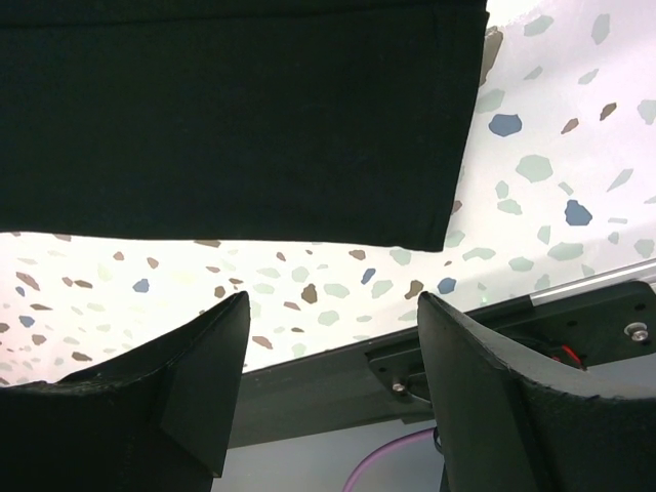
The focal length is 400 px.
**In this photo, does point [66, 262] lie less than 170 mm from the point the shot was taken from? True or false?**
false

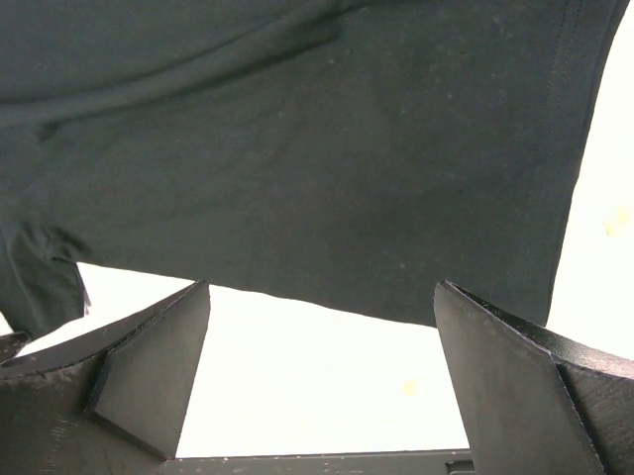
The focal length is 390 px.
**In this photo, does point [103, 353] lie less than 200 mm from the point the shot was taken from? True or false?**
true

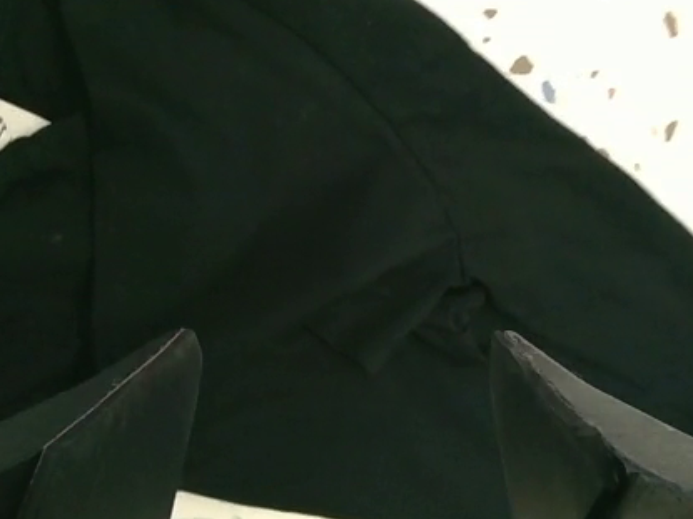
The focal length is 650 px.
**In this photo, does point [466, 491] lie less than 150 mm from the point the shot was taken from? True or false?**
false

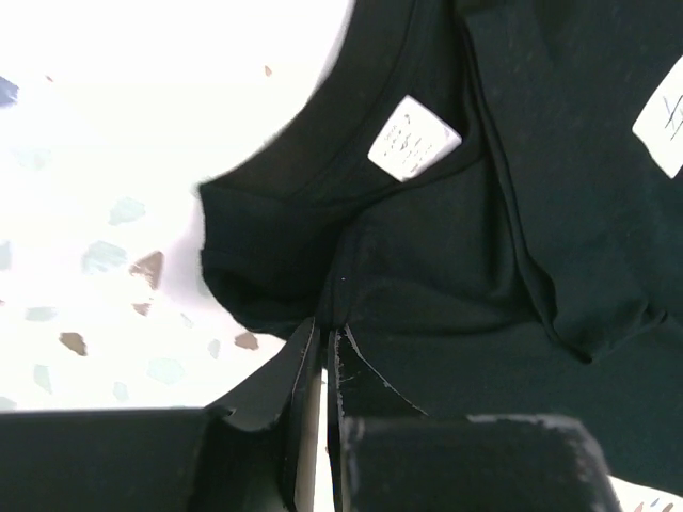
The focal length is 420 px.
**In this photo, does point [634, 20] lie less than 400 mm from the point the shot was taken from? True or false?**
true

